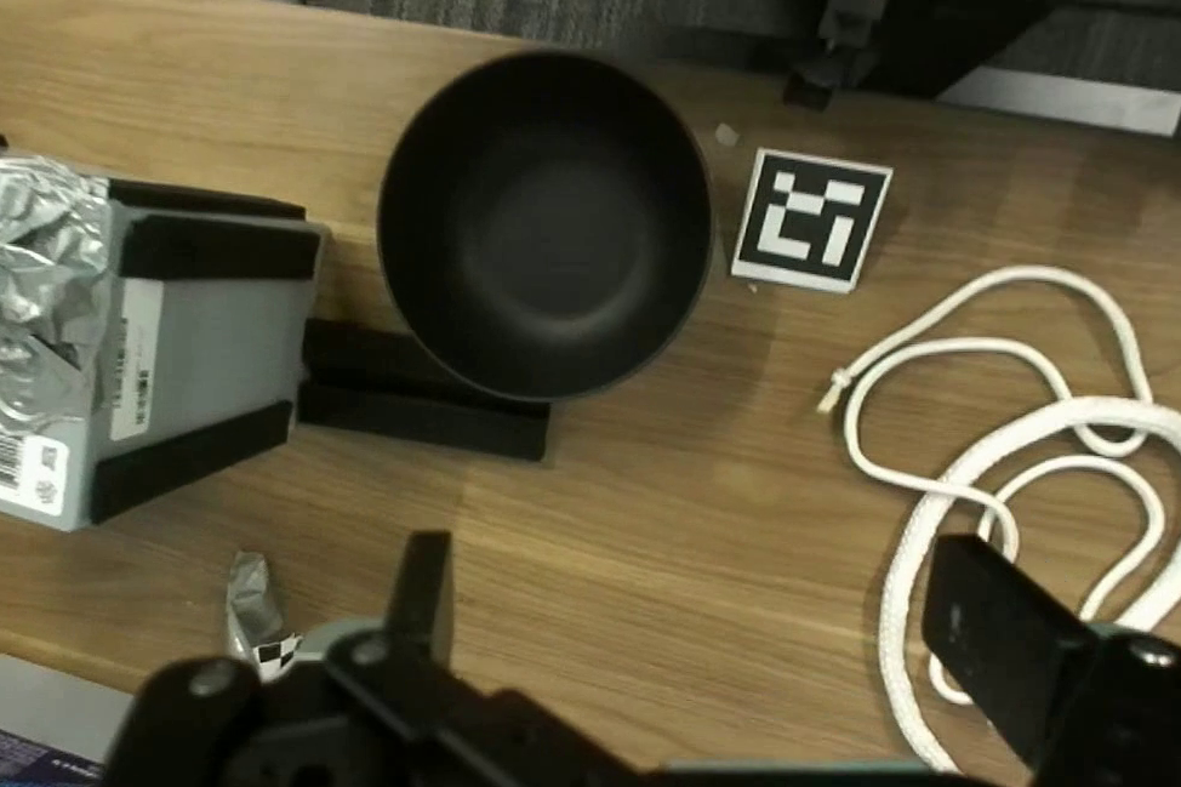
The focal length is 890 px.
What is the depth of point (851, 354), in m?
0.491
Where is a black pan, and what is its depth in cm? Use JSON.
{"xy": [546, 189], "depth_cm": 48.8}
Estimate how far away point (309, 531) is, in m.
0.592
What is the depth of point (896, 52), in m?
0.399
